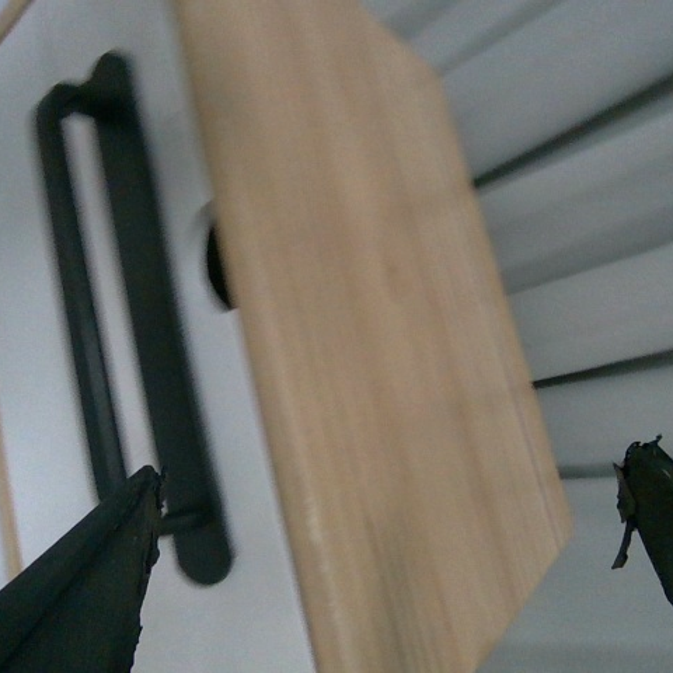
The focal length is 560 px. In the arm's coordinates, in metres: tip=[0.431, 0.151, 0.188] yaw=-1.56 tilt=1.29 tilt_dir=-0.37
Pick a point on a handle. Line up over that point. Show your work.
Handle: at (142, 310)
Going straight down, the gripper lands at: (162, 517)
Error right in the image ≈ 0.009 m, ignoring height (the point only appears left of the landing spot because of the viewpoint)
Error up in the image ≈ 0.084 m
Image right, in the arm's axes = (cos(yaw), sin(yaw)) = (cos(-1.56), sin(-1.56)) = (0.011, -1.000)
Image up, in the arm's axes = (-sin(yaw), cos(yaw)) = (1.000, 0.011)
Move = error right · image right + error up · image up = 0.009 · (0.011, -1.000) + 0.084 · (1.000, 0.011) = (0.084, -0.008) m
Target = tip + move = (0.431, 0.151) + (0.084, -0.008) = (0.515, 0.143) m
Length of the move = √(0.084² + (-0.008)²) = 0.084 m
Lined up to begin with (within 0.02 m)? 0.084 ≥ 0.02, so no
